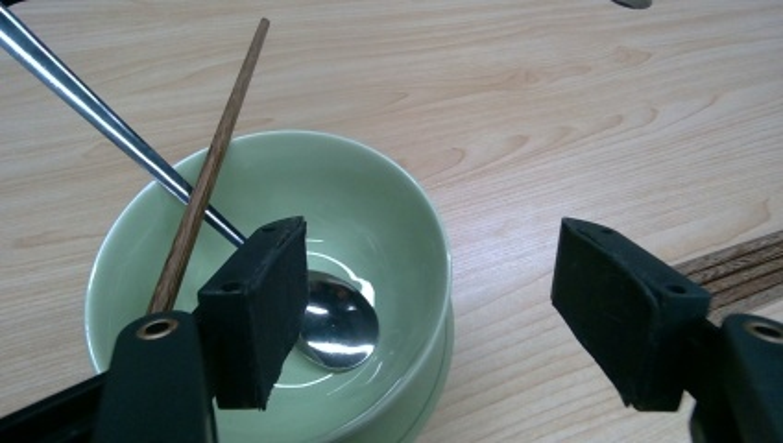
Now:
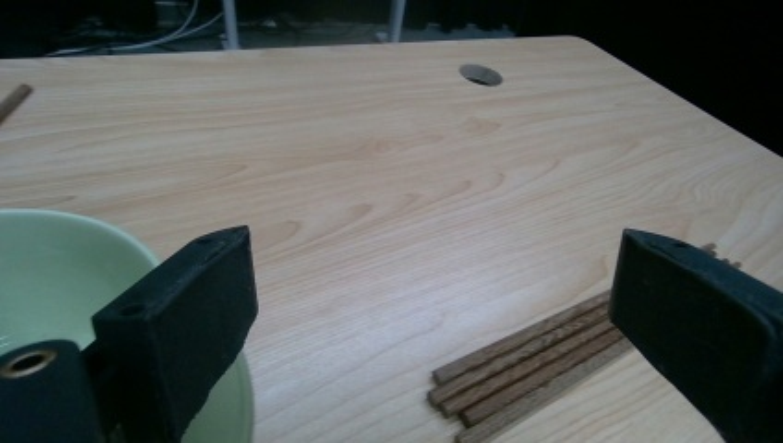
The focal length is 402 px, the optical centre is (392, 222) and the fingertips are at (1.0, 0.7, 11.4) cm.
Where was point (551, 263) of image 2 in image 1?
[708, 203]
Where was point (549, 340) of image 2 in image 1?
[710, 275]
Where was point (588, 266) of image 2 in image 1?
[748, 209]
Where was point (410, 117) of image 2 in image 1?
[556, 45]
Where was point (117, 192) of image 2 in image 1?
[304, 116]
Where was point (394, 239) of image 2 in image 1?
[552, 170]
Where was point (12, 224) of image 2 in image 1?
[293, 141]
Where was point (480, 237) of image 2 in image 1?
[635, 173]
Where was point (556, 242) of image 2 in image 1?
[714, 183]
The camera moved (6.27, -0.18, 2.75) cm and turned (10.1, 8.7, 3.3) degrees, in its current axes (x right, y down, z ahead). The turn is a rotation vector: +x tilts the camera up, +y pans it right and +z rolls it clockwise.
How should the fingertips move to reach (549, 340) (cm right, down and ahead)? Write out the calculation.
In image 1: (710, 275)
Lens distortion: small
Without the rotation = (710, 275) rotated by (-10.1, -8.7, -3.3) degrees = (633, 325)
Shift in x = 633 - 549 = 84 px
Pixels from centre = 633 - 392 = 241 px
Depth = (focal length * move right - pixels from centre * move ahead) / shift = (402 * 6.27 - 241 * 2.75) / 84 = (2520.54 - 662.75) / 84 = 1857.79 / 84 = 22.1 cm
Right of the camera = (x - centre x) * depth / focal length = (549 - 392) * 22.1 / 402 = 8.6 cm
Down from the camera = (y - centre y) * depth / focal length = (340 - 222) * 22.1 / 402 = 6.5 cm
Offset = (right, down, depth) - fingertips = (8.6, 6.5, 22.1) - (1.0, 0.7, 11.4) = (7.6, 5.8, 10.7) cm
Would closing now pinch that exact spot? no
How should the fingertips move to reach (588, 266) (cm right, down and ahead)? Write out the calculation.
In image 1: (748, 209)
Lens distortion: small
Without the rotation = (748, 209) rotated by (-10.1, -8.7, -3.3) degrees = (654, 261)
Shift in x = 654 - 588 = 66 px
Pixels from centre = 654 - 392 = 262 px
Depth = (focal length * move right - pixels from centre * move ahead) / shift = (402 * 6.27 - 262 * 2.75) / 66 = (2520.54 - 720.5) / 66 = 1800.04 / 66 = 27.3 cm
Right of the camera = (x - centre x) * depth / focal length = (588 - 392) * 27.3 / 402 = 13.3 cm
Down from the camera = (y - centre y) * depth / focal length = (266 - 222) * 27.3 / 402 = 3.0 cm
Offset = (right, down, depth) - fingertips = (13.3, 3.0, 27.3) - (1.0, 0.7, 11.4) = (12.3, 2.3, 15.9) cm
Would closing now pinch that exact spot? no
